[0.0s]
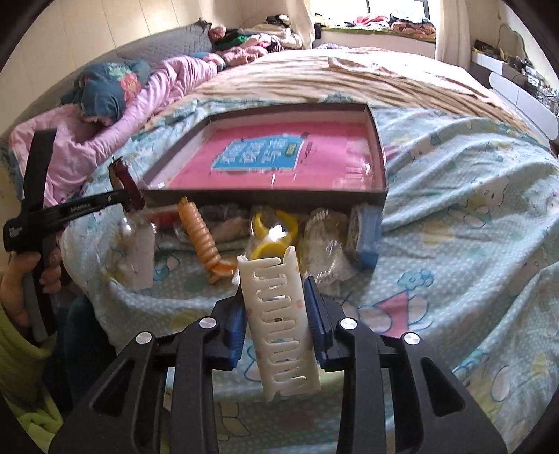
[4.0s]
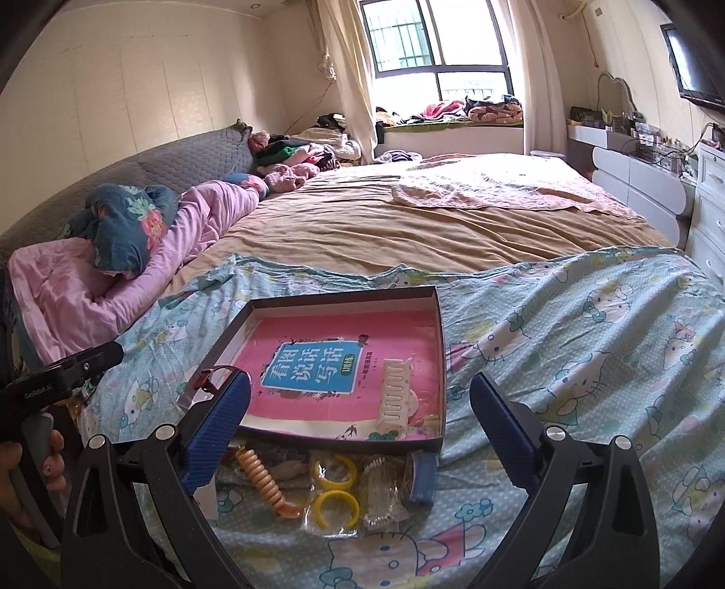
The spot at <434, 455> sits 19.1cm from the camera.
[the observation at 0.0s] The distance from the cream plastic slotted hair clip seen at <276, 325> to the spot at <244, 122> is 37.6cm.
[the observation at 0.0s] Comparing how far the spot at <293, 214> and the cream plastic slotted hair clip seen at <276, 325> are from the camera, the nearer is the cream plastic slotted hair clip seen at <276, 325>.
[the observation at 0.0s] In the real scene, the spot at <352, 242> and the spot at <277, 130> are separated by 26.0cm, point to point.
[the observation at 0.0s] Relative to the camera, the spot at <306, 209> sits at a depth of 18.4cm.
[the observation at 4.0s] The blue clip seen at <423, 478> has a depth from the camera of 17.7cm.
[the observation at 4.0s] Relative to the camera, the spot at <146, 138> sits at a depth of 122.2cm.
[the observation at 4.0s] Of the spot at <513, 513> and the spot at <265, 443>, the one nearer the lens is the spot at <513, 513>.
